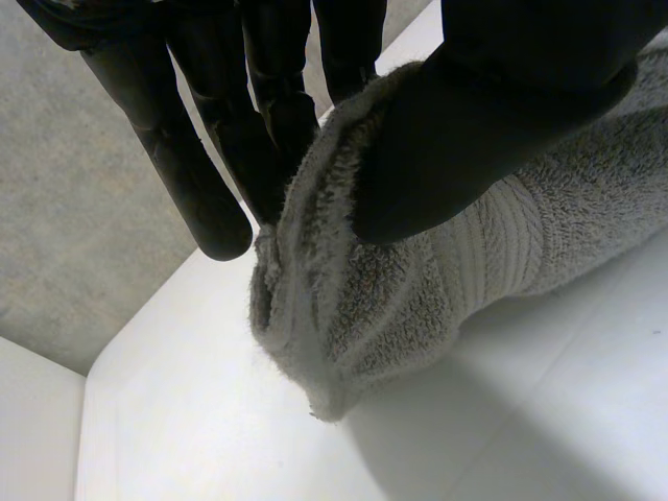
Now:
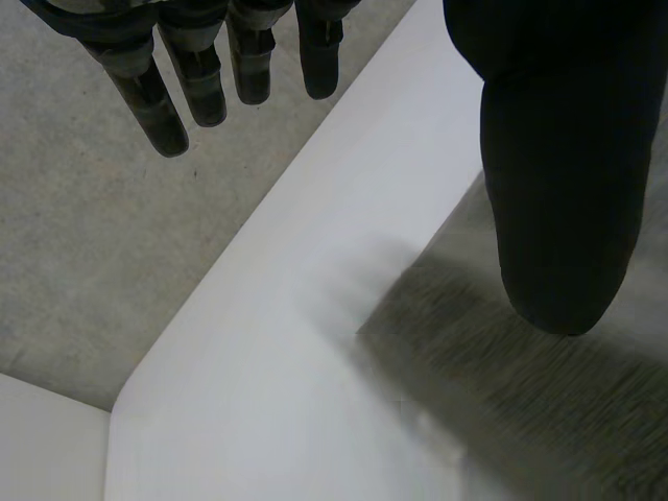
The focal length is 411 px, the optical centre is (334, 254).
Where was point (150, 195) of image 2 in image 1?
[147, 173]
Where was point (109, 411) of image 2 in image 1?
[84, 375]
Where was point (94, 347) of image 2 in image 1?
[76, 312]
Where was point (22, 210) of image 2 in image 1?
[21, 173]
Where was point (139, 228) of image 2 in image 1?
[132, 202]
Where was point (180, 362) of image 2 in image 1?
[161, 332]
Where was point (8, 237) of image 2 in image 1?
[5, 197]
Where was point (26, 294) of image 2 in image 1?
[16, 255]
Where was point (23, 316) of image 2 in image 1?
[10, 275]
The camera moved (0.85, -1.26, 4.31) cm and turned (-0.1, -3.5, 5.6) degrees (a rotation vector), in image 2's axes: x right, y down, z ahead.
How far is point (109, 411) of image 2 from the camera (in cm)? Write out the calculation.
In image 1: (84, 375)
Lens distortion: small
With the camera's turn undone = (84, 375) rotated by (0.1, 3.5, -5.6) degrees = (130, 392)
Parallax in x = 130 - 109 = 21 px
Pixels from centre = 130 - 334 = -204 px
Depth = (focal length × move right - pixels from centre × move ahead) / parallax = (411 × 0.85 - (-204) × 4.31) / 21 = (349.35 - (-879.24)) / 21 = 1228.59 / 21 = 58.5 cm
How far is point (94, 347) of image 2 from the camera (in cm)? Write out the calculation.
In image 1: (76, 312)
Lens distortion: small
With the camera's turn undone = (76, 312) rotated by (0.1, 3.5, -5.6) degrees = (116, 332)
Parallax in x = 116 - 94 = 22 px
Pixels from centre = 116 - 334 = -218 px
Depth = (focal length × move right - pixels from centre × move ahead) / parallax = (411 × 0.85 - (-218) × 4.31) / 22 = (349.35 - (-939.58)) / 22 = 1288.93 / 22 = 58.6 cm
